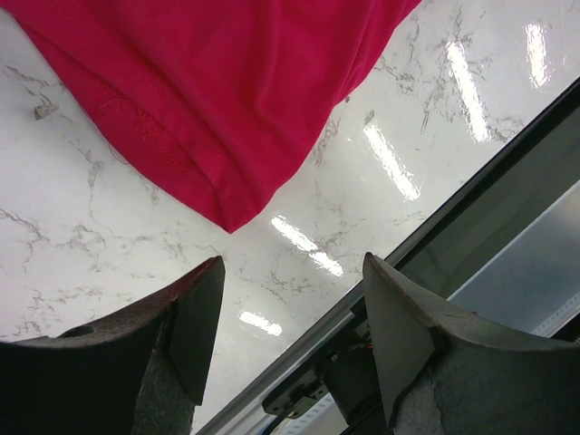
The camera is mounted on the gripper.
**The spot at pixel (470, 362) and the metal rail at (517, 265): which of them is farther from the lens?**
The metal rail at (517, 265)

**Who's closer to the camera, the spot at pixel (48, 74) or the spot at pixel (239, 273)?**
The spot at pixel (48, 74)

**How far from the camera would you say the spot at pixel (89, 224) is?**
~20.5 cm

**Does the spot at pixel (263, 404) appear closer to the camera than the spot at pixel (251, 127) in this picture? Yes or no?**
No

**Please tell me the depth of the spot at pixel (130, 286) as seen from the camera.**
~24.0 cm

**what is distance between the spot at pixel (48, 74) and the metal rail at (517, 265)**
~53.0 cm

**If you measured straight from the spot at pixel (130, 286) to the spot at pixel (251, 127) with a ruler, what would you get?**
~13.6 cm

**What's the distance between the spot at pixel (470, 362) and the spot at pixel (263, 404)?**
~38.7 cm

